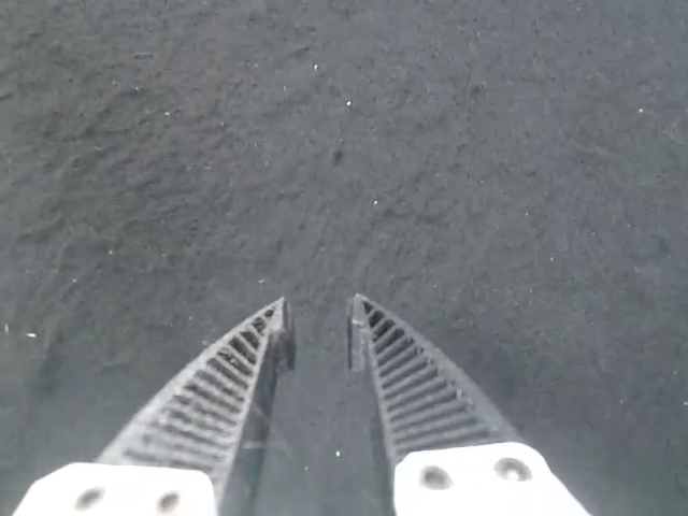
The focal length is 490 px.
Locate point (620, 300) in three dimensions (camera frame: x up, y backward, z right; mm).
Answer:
(-18, -178, 103)

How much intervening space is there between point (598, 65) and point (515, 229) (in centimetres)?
8.4

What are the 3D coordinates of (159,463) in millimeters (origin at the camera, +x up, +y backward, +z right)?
(-36, -82, -30)

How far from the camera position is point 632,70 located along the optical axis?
0.674ft

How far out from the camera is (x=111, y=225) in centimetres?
18.8

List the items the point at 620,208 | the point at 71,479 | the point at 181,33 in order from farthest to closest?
1. the point at 181,33
2. the point at 620,208
3. the point at 71,479

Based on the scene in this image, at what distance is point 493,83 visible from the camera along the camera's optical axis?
20.4cm

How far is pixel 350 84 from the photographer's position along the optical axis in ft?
0.671

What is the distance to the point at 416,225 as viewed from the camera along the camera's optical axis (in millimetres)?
187

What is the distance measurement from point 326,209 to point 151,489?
0.129m

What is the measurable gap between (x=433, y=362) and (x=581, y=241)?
0.111 meters

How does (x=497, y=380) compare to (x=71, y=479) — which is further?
(x=497, y=380)

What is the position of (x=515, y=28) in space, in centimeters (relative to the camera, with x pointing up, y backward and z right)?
(9.6, -21.2, 7.7)

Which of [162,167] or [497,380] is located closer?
[497,380]

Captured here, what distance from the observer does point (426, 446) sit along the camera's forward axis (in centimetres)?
8.6

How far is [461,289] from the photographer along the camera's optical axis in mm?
180

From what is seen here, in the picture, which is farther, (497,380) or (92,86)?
(92,86)

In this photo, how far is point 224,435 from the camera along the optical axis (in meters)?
0.088

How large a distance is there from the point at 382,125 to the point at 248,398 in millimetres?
135

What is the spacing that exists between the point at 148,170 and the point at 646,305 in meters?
0.195

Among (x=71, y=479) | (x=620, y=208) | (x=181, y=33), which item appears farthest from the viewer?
(x=181, y=33)

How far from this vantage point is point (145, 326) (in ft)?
0.583

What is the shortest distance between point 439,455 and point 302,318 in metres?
0.102
